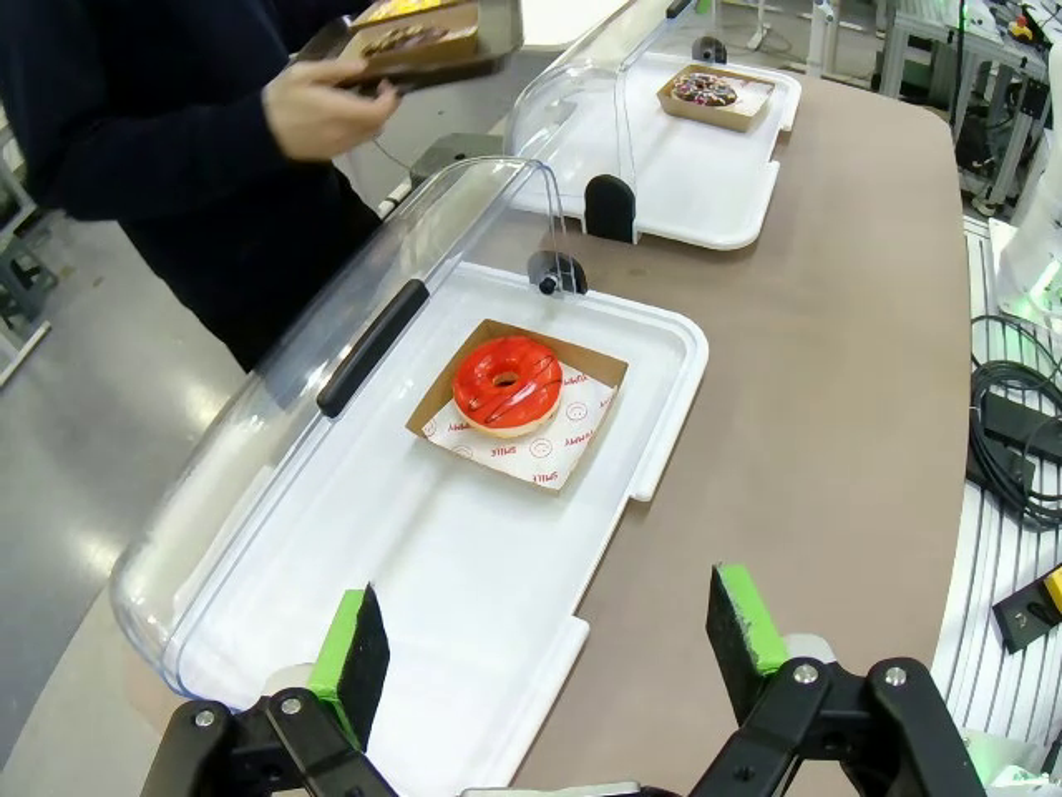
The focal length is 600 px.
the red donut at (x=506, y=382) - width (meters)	0.09
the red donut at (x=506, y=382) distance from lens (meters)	0.49
